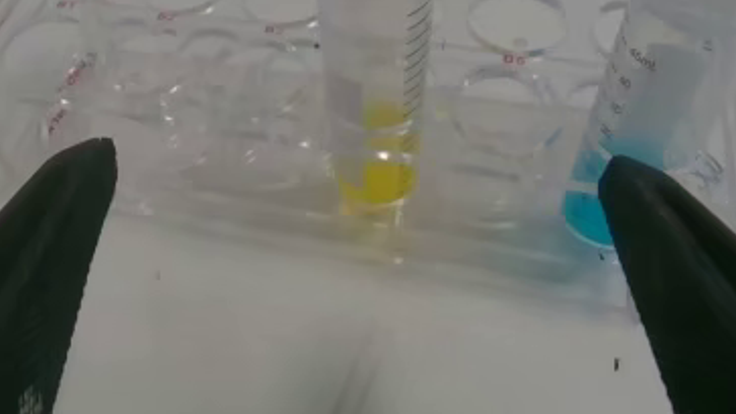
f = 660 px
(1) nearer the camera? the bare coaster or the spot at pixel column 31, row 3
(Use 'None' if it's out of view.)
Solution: None
